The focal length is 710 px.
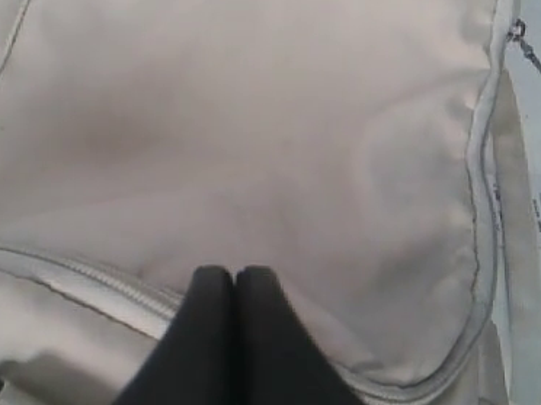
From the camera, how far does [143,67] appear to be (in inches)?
12.78

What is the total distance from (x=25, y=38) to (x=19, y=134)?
46 millimetres

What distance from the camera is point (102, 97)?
0.32 meters

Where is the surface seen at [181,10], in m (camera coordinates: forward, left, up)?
(0.336, 0.043, 0.092)

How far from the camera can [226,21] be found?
1.116 feet

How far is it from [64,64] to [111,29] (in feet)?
0.09

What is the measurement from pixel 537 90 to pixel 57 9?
0.36m

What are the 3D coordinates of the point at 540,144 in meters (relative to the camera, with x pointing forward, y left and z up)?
(0.504, -0.184, 0.041)

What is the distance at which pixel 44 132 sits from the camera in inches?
11.86

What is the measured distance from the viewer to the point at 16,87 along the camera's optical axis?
11.91 inches

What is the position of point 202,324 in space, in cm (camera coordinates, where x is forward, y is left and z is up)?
(9.6, 0.9, -1.6)

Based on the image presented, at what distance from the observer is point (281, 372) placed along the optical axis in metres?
0.09

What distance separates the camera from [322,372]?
0.284ft

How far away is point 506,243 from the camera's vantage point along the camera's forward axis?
446mm

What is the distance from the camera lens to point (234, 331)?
0.10 metres

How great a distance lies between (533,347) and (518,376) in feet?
0.07
